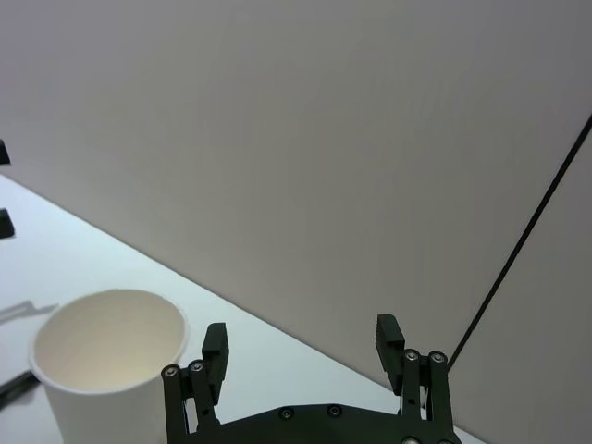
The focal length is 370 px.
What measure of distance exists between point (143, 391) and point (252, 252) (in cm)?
20.8

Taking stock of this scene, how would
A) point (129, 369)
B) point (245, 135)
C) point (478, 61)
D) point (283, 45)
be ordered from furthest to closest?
point (245, 135)
point (283, 45)
point (129, 369)
point (478, 61)

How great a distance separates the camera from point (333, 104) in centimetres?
30.8

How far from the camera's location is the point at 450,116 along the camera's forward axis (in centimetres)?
26.8

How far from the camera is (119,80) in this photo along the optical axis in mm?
415

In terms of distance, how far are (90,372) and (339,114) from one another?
274 mm

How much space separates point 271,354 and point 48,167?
0.442 m

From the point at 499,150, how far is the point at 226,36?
0.827 ft

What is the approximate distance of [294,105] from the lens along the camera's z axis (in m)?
0.324

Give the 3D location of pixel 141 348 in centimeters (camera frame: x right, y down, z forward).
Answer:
(-11.7, 9.6, 27.6)

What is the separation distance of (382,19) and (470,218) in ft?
0.544

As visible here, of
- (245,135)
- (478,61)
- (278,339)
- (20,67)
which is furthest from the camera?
(20,67)

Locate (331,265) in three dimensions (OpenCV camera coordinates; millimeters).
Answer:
(38, 43, 365)

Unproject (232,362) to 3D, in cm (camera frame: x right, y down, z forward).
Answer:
(-6.3, 14.5, 37.6)

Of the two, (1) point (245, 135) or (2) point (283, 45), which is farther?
(1) point (245, 135)

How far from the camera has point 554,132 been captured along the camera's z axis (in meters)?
0.242

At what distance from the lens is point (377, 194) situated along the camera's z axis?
31.6 centimetres

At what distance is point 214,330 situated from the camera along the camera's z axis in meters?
0.163

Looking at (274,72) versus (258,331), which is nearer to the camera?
(274,72)

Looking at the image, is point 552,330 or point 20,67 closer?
point 552,330

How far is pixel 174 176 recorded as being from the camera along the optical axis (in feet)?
1.401

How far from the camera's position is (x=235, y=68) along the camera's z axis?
0.339m
